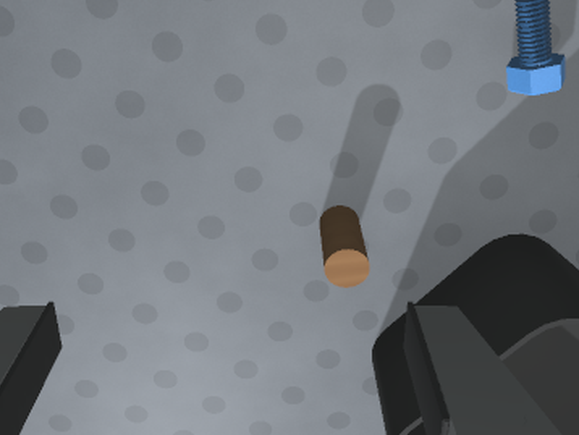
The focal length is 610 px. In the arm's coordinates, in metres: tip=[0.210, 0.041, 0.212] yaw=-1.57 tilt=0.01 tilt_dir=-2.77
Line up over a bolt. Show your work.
Bolt: at (534, 44)
Spot straight below the gripper: (258, 80)
Gap right in the image: about 0.101 m
Gap up in the image: about 0.017 m
Image right, in the arm's axes = (cos(yaw), sin(yaw)) = (cos(-1.57), sin(-1.57)) = (0.001, -1.000)
Image up, in the arm's axes = (-sin(yaw), cos(yaw)) = (1.000, 0.001)
Move = gap right * image right + gap up * image up = 0.101 * (0.001, -1.000) + 0.017 * (1.000, 0.001) = (0.017, -0.101) m
New position = tip + move = (0.210, 0.041) + (0.017, -0.101) = (0.227, -0.060) m
Distance to move = sqrt(0.017^2 + (-0.101)^2) = 0.102 m
Lined up before the move (within 0.02 m)? 0.102 >= 0.02, so no
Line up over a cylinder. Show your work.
Cylinder: at (343, 246)
Spot straight below the gripper: (258, 80)
Gap right in the image: about 0.032 m
Gap up in the image: about -0.057 m
Image right, in the arm's axes = (cos(yaw), sin(yaw)) = (cos(-1.57), sin(-1.57)) = (0.001, -1.000)
Image up, in the arm's axes = (-sin(yaw), cos(yaw)) = (1.000, 0.001)
Move = gap right * image right + gap up * image up = 0.032 * (0.001, -1.000) + (-0.057) * (1.000, 0.001) = (-0.057, -0.032) m
New position = tip + move = (0.210, 0.041) + (-0.057, -0.032) = (0.153, 0.009) m
Distance to move = sqrt((-0.057)^2 + (-0.032)^2) = 0.065 m
Lined up before the move (within 0.02 m)? 0.065 >= 0.02, so no
